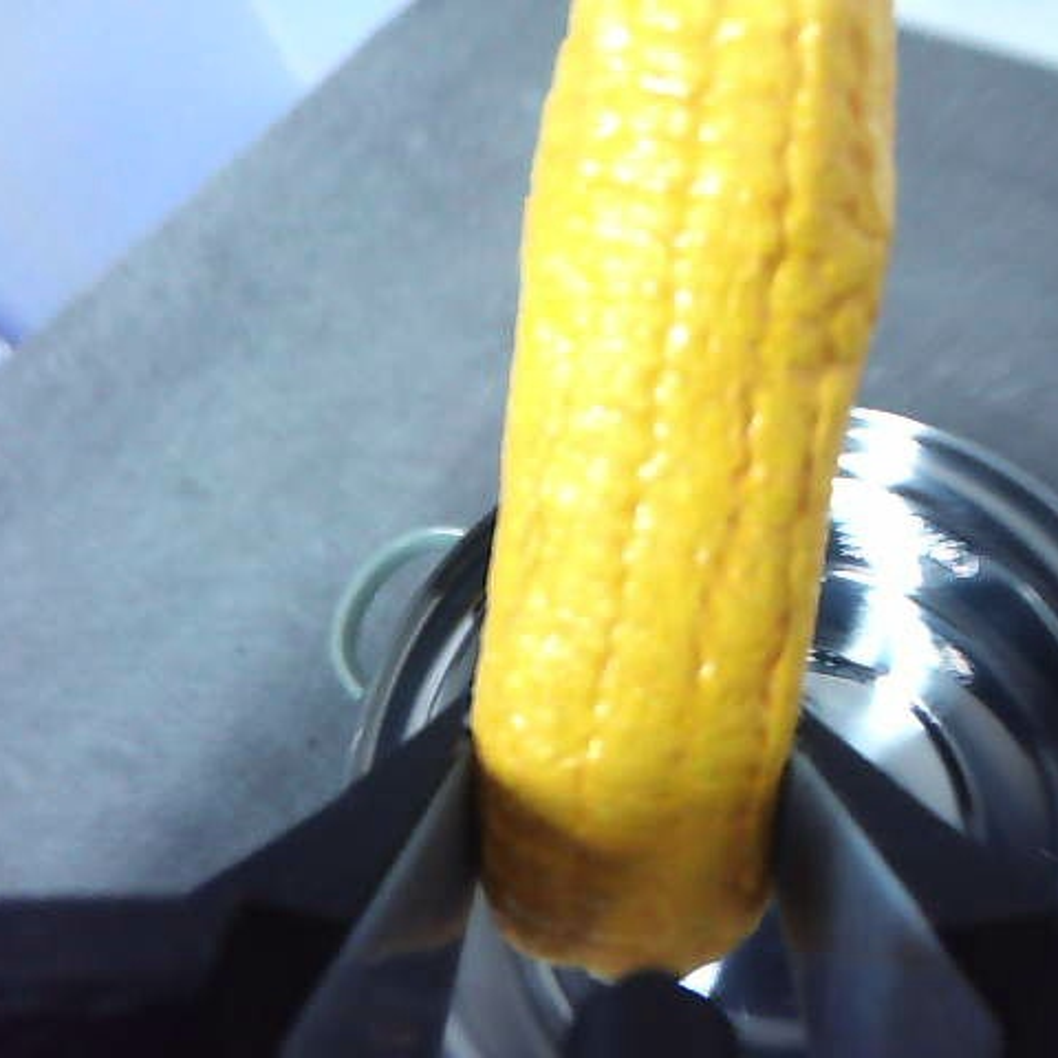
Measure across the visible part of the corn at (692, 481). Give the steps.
True span ≈ 3.3 cm
Edge pixels: (506, 462), (826, 495)
Span in the image = √((826 − 506)² + (495 − 462)²) = 322 px
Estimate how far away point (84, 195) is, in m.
1.20
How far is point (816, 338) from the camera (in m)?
0.10
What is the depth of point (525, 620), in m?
0.10
